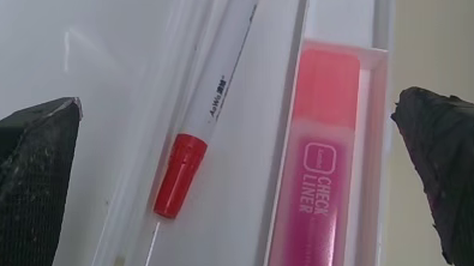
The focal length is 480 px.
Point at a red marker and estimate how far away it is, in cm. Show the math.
Location: (205, 108)
Endpoints: (197, 84), (225, 95)
Size in the image = sqrt((225 - 197)^2 + (95 - 84)^2) = 30 px
Physical size ≈ 1.3 cm
Depth = focal length * physical size / size in the image = 480 * 1.3 / 30 = 20.8 cm
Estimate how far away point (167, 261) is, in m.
0.177
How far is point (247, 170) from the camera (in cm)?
19.3
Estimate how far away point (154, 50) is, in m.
0.210
